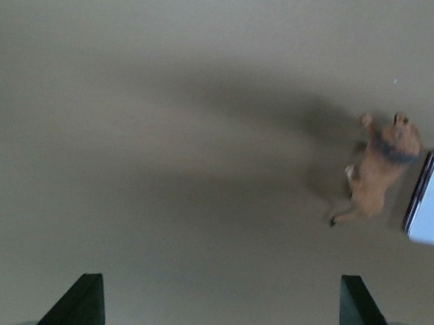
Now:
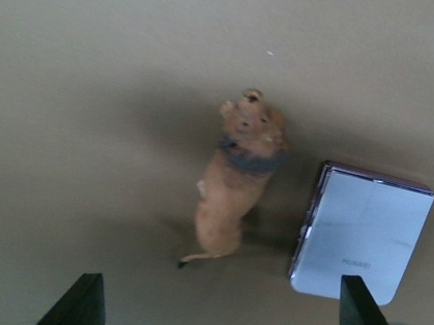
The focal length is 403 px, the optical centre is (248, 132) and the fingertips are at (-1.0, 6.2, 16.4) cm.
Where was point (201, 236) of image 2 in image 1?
[357, 204]
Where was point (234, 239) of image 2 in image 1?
[381, 206]
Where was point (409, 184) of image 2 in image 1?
out of view
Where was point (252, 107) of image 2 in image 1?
[404, 126]
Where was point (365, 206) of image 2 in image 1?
out of view
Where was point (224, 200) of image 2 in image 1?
[377, 181]
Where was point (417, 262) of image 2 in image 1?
out of view
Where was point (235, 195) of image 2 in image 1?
[384, 178]
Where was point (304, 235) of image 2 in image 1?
[416, 201]
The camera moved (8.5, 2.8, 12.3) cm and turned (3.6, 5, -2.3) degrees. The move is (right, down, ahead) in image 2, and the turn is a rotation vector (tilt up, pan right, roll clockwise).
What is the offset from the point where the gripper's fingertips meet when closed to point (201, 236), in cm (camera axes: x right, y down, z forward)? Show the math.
Same point in image 1: (357, 204)
Lens distortion: small
With the camera's turn undone = (357, 204) rotated by (-3.6, -5, 2.3) degrees = (318, 232)
Disparity in x = 318 − 201 = 117 px
Pixels from centre = 318 − 248 = 70 px
Depth = (focal length × move right − pixels from centre × move ahead) ÷ disparity = (403 × 8.5 − 70 × 12.3) ÷ 117 = (3425.5 − 861) ÷ 117 = 2564.5 ÷ 117 = 21.9 cm
Right of the camera = (x − centre x) × depth ÷ focal length = (201 − 248) × 21.9 ÷ 403 = -2.6 cm
Down from the camera = (y − centre y) × depth ÷ focal length = (236 − 132) × 21.9 ÷ 403 = 5.7 cm
Offset = (right, down, depth) − fingertips = (-2.6, 5.7, 21.9) − (-1.0, 6.2, 16.4) = (-1.6, -0.5, 5.5) cm
Would the fingertips close on that exact spot? no
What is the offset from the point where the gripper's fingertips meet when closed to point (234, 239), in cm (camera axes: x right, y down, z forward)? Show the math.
Same point in image 1: (381, 206)
Lens distortion: small
With the camera's turn undone = (381, 206) rotated by (-3.6, -5, 2.3) degrees = (341, 235)
Disparity in x = 341 − 234 = 107 px
Pixels from centre = 341 − 248 = 93 px
Depth = (focal length × move right − pixels from centre × move ahead) ÷ disparity = (403 × 8.5 − 93 × 12.3) ÷ 107 = (3425.5 − 1143.9) ÷ 107 = 2281.6 ÷ 107 = 21.3 cm
Right of the camera = (x − centre x) × depth ÷ focal length = (234 − 248) × 21.3 ÷ 403 = -0.7 cm
Down from the camera = (y − centre y) × depth ÷ focal length = (239 − 132) × 21.3 ÷ 403 = 5.7 cm
Offset = (right, down, depth) − fingertips = (-0.7, 5.7, 21.3) − (-1.0, 6.2, 16.4) = (0.3, -0.5, 4.9) cm
Would the fingertips close on that exact spot? no
